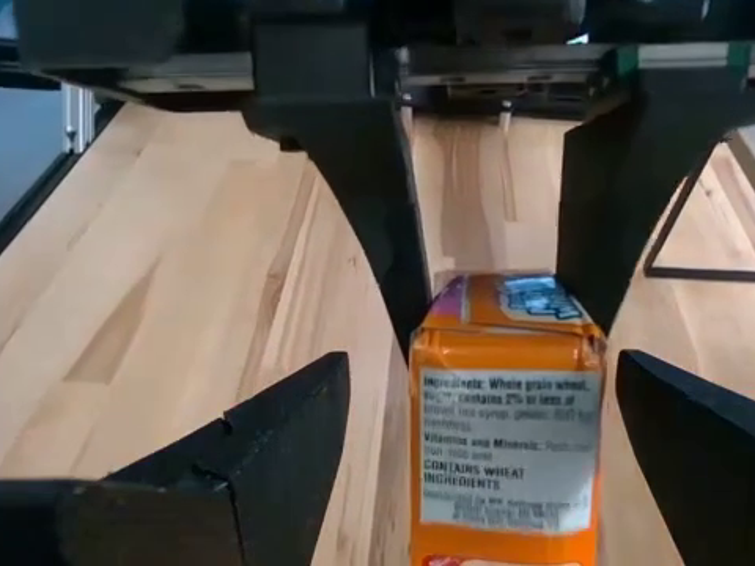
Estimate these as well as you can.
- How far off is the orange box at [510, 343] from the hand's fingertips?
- 1.3 centimetres
